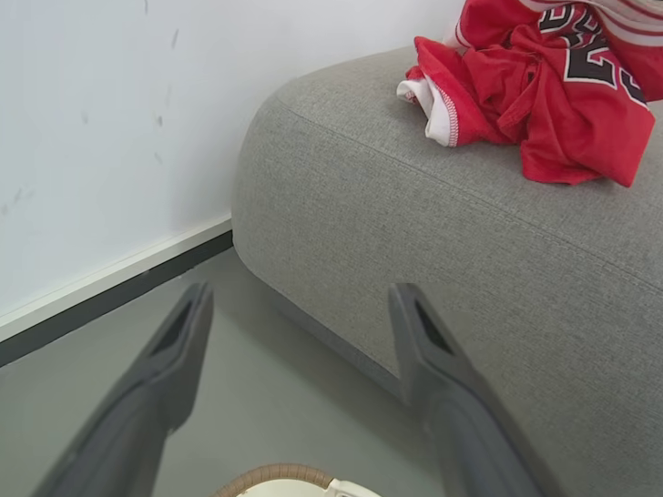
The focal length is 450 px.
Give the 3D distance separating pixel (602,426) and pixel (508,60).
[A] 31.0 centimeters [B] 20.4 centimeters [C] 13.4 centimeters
[A]
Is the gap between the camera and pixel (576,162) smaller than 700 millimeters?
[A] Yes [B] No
[A]
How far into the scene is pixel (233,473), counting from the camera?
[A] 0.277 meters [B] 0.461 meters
[B]
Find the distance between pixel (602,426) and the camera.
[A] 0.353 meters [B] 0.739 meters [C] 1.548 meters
[A]
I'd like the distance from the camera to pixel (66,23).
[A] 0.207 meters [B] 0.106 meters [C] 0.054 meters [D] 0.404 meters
[D]
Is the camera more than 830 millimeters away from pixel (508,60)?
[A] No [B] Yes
[A]
